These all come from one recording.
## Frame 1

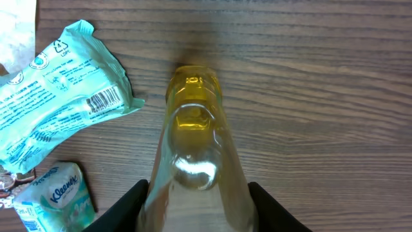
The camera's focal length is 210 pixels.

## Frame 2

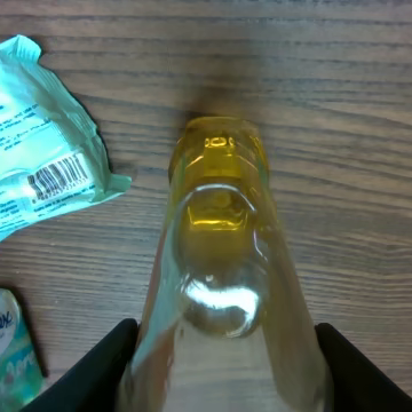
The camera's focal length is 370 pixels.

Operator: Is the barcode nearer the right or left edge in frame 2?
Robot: left
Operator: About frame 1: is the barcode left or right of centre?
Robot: left
